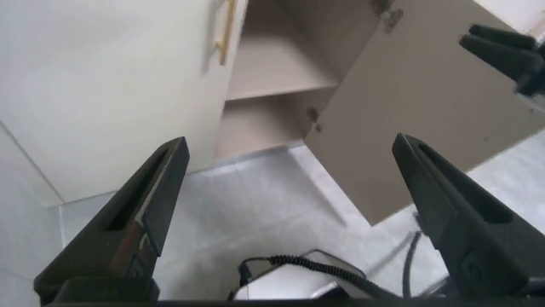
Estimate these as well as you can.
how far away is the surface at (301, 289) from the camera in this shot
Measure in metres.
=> Roughly 0.653 metres.
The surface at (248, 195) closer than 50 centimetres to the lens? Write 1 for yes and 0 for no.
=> 0
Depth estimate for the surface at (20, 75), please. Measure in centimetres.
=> I'd estimate 39.7 centimetres.
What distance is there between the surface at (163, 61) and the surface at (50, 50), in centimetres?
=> Estimated: 15.7 centimetres.
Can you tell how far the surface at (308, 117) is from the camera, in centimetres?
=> That's 98.3 centimetres.
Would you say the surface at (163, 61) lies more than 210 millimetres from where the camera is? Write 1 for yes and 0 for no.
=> 1
